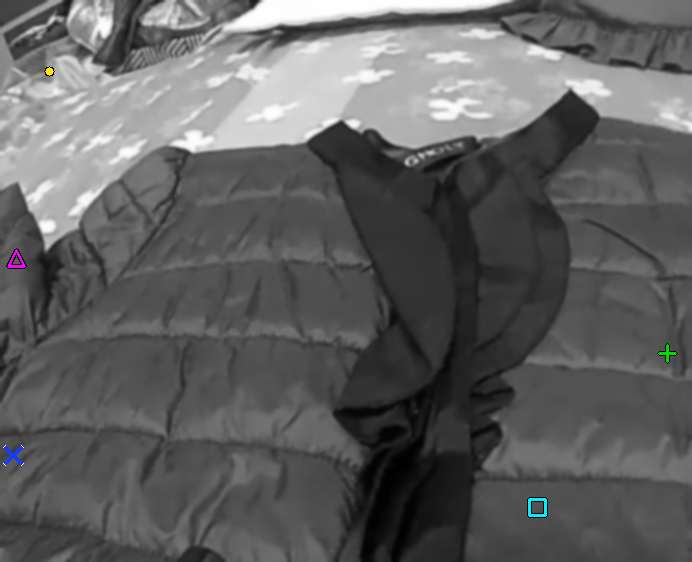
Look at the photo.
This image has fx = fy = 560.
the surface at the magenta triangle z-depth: 28.7 centimetres
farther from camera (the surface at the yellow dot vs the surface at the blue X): the surface at the yellow dot
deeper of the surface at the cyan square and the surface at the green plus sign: the surface at the green plus sign
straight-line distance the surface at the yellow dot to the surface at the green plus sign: 101.9 centimetres
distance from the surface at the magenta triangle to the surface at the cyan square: 29.8 centimetres
